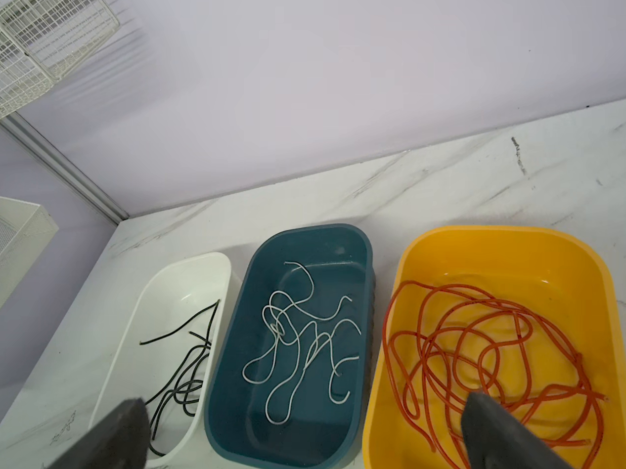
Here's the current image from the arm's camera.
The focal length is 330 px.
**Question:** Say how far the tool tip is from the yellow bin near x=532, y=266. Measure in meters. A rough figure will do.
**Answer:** Around 0.32 m, I'd say.

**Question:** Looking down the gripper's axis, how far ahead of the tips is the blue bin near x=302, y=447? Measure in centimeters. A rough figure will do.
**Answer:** Approx. 14 cm.

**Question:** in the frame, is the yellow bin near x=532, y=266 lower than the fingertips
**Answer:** No.

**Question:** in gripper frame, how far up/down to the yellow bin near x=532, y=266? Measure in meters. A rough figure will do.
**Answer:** Move 0.09 m down.

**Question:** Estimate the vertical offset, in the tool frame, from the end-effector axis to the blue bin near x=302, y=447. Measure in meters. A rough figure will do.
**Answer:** Move 0.25 m down.

